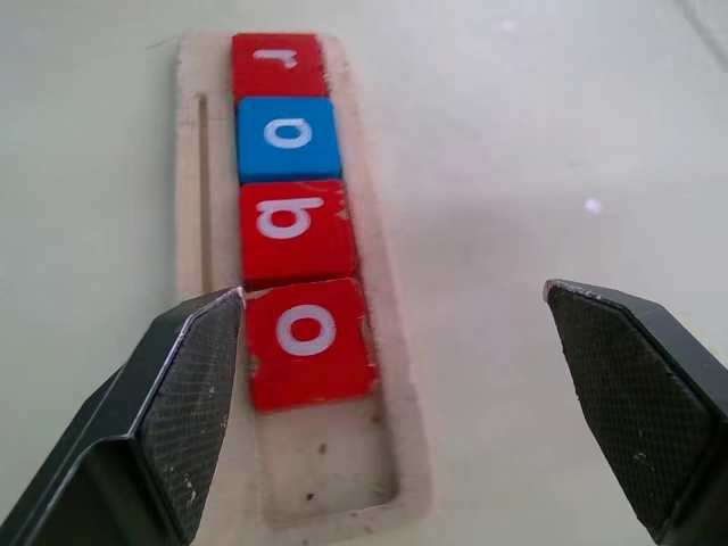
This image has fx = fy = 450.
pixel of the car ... no car in view
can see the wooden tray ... yes
